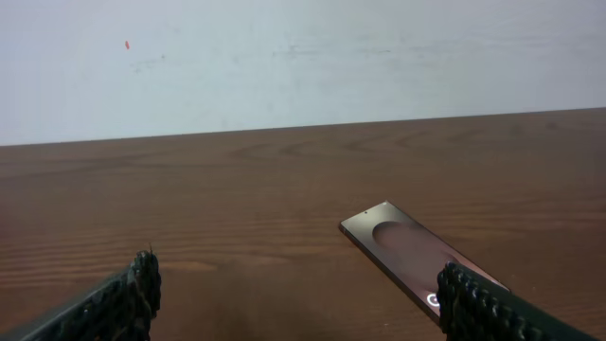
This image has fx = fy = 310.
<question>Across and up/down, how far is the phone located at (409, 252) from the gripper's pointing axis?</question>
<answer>10.7 cm right, 14.2 cm down</answer>
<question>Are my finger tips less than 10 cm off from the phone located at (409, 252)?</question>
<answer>no</answer>
